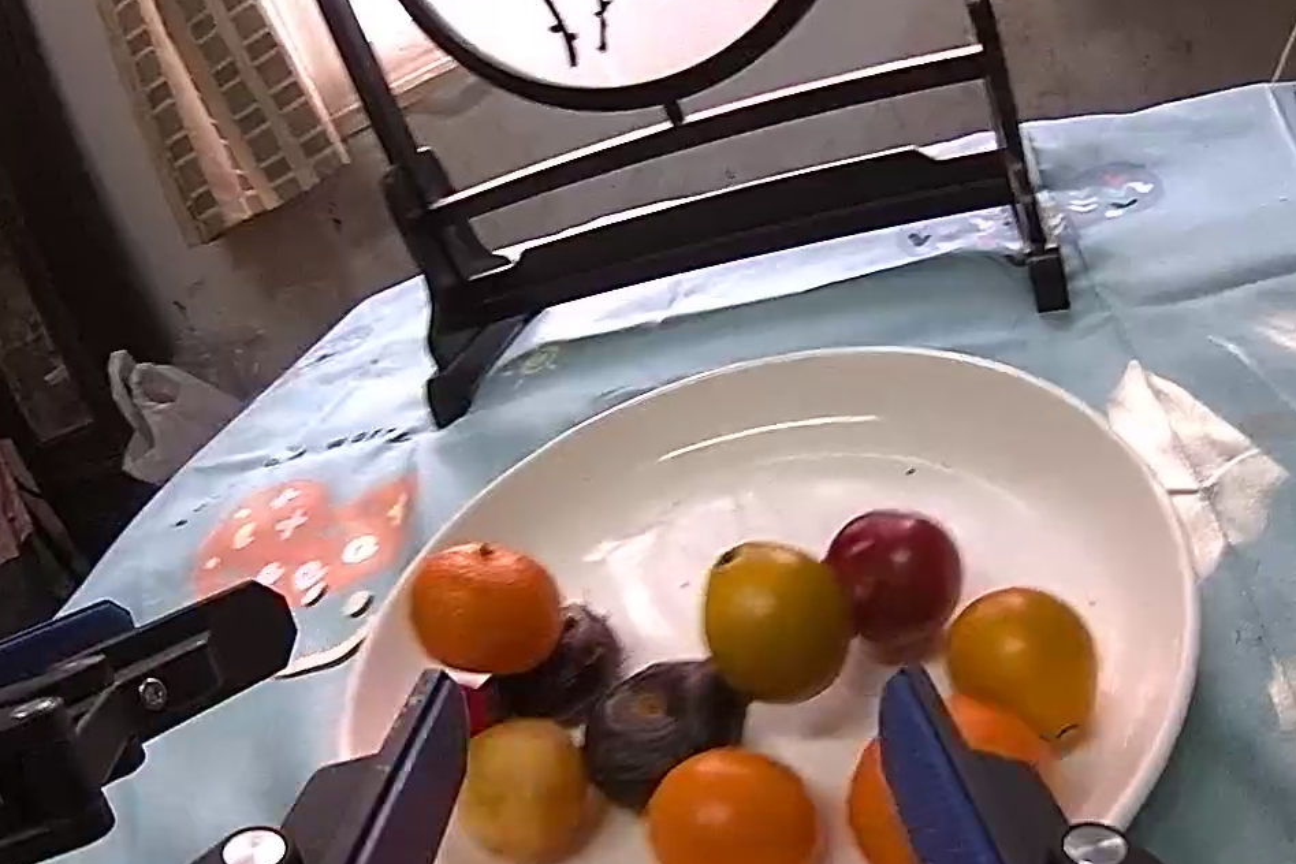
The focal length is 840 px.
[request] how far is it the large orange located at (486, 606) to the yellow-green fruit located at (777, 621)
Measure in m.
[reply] approximately 0.081 meters
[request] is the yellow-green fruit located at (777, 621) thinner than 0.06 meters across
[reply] yes
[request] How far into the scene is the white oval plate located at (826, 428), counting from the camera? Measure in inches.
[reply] approximately 12.5 inches
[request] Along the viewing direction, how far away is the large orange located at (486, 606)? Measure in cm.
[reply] approximately 22.5 centimeters
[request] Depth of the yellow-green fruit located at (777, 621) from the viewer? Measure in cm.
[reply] approximately 20.0 centimeters
